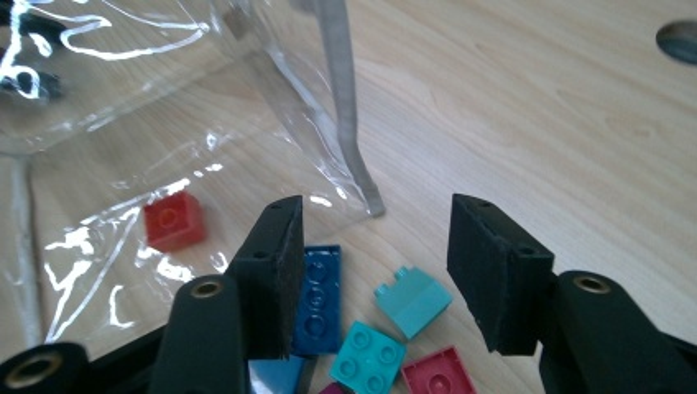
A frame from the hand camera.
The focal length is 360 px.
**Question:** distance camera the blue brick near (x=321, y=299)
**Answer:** About 213 millimeters.

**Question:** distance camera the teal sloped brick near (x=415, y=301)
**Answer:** About 192 millimeters.

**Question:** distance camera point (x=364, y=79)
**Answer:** About 295 millimeters.

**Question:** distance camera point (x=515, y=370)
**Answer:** About 194 millimeters.

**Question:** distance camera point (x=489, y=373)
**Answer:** About 195 millimeters.

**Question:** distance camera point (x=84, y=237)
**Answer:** About 266 millimeters.

